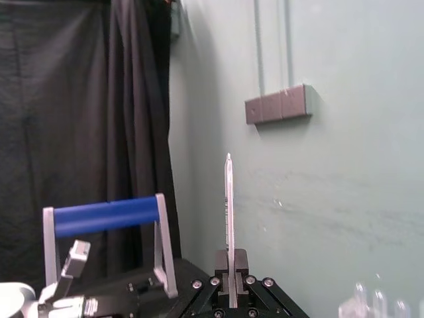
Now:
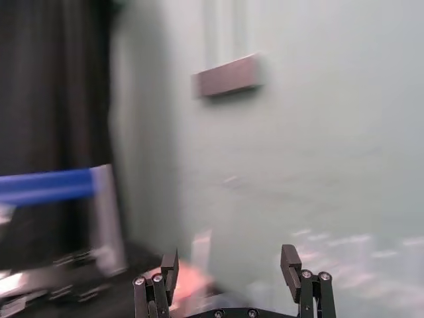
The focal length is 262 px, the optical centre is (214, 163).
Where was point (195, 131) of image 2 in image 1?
[245, 155]
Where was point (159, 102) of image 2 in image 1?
[210, 126]
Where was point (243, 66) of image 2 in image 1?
[293, 95]
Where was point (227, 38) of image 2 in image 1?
[276, 67]
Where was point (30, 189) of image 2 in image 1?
[104, 217]
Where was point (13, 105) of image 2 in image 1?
[85, 133]
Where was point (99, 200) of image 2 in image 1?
[159, 226]
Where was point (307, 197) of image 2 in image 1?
[363, 228]
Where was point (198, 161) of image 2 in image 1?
[248, 185]
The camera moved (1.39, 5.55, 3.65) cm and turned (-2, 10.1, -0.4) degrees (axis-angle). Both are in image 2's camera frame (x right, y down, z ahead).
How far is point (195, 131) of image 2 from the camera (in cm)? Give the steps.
Same point in image 1: (245, 155)
Lens distortion: small
Without the rotation = (245, 155) rotated by (2, -10.1, 0.4) degrees = (199, 146)
Shift in y = 146 - 131 = 15 px
Pixels from centre = 146 - 163 = -17 px
Depth = (focal length * move down - pixels from centre * move ahead) / shift = (262 * 5.55 - (-17) * 3.65) / 15 = (1454.1 - (-62.05)) / 15 = 1516.15 / 15 = 101.1 cm
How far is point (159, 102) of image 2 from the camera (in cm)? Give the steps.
Same point in image 1: (210, 126)
Lens distortion: small
Without the rotation = (210, 126) rotated by (2, -10.1, 0.4) degrees = (163, 116)
Shift in y = 116 - 102 = 14 px
Pixels from centre = 116 - 163 = -47 px
Depth = (focal length * move down - pixels from centre * move ahead) / shift = (262 * 5.55 - (-47) * 3.65) / 14 = (1454.1 - (-171.55)) / 14 = 1625.65 / 14 = 116.1 cm
